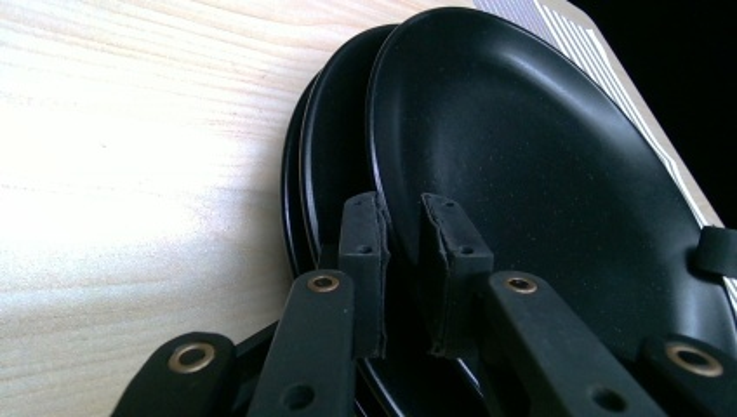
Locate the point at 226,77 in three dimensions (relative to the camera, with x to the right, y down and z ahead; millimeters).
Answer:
(-60, -55, 158)

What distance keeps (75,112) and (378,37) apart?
12.6cm

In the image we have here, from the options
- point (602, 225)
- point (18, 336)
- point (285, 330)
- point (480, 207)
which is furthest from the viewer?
point (602, 225)

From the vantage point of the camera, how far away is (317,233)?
0.102 m

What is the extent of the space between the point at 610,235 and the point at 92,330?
0.230 m

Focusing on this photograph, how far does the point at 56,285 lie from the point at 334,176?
0.268 ft

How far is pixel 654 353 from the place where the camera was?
0.057 m

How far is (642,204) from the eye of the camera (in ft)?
0.705

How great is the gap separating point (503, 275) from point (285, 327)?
42 millimetres

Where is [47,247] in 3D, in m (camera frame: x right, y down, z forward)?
(-0.087, 0.011, 0.102)

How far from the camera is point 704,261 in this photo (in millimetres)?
192

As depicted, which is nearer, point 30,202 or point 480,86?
point 30,202

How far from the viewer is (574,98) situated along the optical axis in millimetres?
229

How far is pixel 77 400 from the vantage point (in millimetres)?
93

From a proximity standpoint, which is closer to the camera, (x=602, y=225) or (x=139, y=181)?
(x=139, y=181)

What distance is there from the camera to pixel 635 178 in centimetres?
22.0

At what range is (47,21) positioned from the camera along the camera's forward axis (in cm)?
12.7
